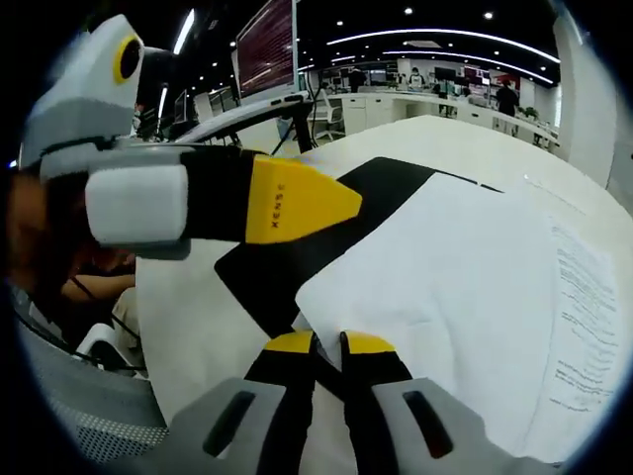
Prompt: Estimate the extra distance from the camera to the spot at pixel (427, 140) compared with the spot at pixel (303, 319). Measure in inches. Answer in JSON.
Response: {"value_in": 11.1}

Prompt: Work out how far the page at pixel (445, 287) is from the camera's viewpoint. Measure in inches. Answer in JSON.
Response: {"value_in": 5.1}

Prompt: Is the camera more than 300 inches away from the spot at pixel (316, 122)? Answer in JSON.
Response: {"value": false}

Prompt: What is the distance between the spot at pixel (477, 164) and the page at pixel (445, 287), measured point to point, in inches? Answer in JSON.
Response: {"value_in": 12.3}

